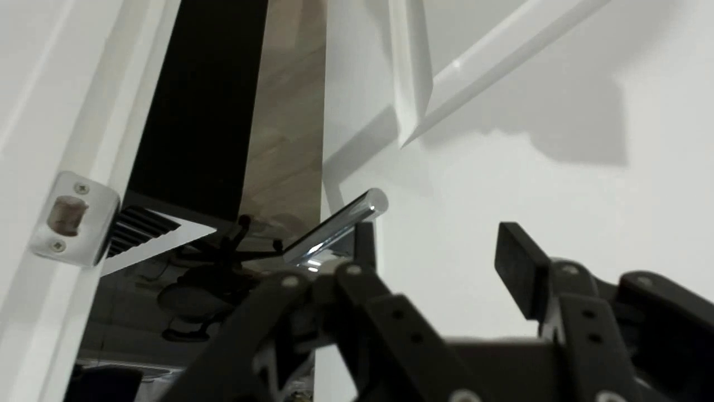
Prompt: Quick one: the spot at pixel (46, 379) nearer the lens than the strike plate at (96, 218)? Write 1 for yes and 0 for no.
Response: 1

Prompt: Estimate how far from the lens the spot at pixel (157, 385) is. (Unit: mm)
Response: 3615 mm

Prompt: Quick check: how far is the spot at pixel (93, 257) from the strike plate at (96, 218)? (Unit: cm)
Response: 2.7 cm

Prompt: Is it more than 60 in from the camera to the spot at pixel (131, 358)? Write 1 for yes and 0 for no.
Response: 1

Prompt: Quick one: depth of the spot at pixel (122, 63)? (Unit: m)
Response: 0.327 m

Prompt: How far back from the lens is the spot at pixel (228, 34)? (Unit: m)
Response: 0.886 m

